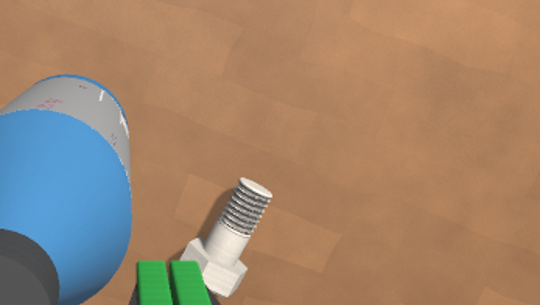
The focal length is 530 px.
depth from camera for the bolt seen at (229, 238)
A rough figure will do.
11 in

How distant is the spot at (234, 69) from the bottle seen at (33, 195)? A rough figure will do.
7 in

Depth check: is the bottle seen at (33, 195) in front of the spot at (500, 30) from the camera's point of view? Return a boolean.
true

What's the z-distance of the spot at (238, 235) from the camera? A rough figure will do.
11 in

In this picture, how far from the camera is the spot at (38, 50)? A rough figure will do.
10 in

